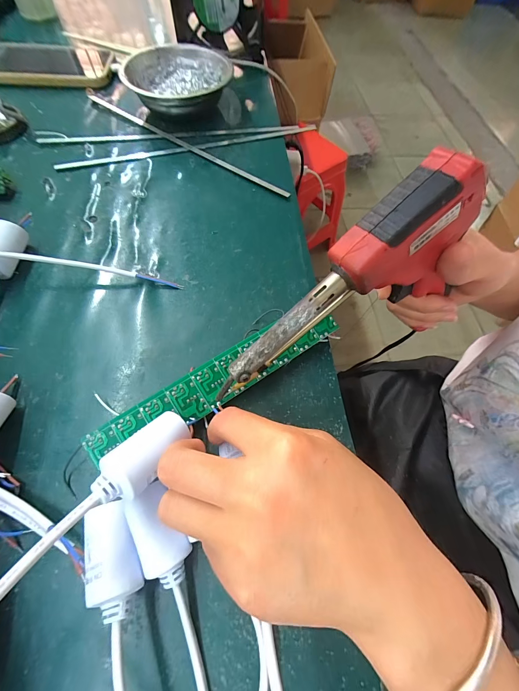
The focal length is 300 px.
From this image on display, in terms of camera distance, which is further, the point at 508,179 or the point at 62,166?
the point at 508,179

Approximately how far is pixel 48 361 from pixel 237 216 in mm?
209

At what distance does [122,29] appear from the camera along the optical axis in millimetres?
1448

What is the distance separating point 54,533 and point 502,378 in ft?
0.977

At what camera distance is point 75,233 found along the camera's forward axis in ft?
0.916

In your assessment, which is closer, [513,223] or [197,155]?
[197,155]

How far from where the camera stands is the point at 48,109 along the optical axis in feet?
1.237

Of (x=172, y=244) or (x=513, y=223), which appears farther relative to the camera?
(x=513, y=223)

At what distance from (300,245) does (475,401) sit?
0.202m

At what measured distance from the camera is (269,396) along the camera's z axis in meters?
0.216

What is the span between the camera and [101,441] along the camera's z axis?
0.185 meters

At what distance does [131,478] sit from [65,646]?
0.105 meters

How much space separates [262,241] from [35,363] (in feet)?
0.697

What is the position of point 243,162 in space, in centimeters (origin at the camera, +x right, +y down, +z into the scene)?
(-1.8, -20.6, 33.2)

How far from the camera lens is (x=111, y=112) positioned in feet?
1.237

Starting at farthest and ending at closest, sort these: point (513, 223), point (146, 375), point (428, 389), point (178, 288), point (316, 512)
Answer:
1. point (513, 223)
2. point (428, 389)
3. point (178, 288)
4. point (146, 375)
5. point (316, 512)

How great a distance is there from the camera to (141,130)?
35.8 centimetres

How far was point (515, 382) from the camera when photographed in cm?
21.9

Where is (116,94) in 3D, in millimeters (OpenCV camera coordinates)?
(-198, -347, 408)

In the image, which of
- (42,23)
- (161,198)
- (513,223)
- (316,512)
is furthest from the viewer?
(513,223)

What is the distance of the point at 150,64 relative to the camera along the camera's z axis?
382 mm

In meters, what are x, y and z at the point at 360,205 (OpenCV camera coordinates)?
(0.493, -0.685, 1.449)

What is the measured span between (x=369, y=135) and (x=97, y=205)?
1.613 meters
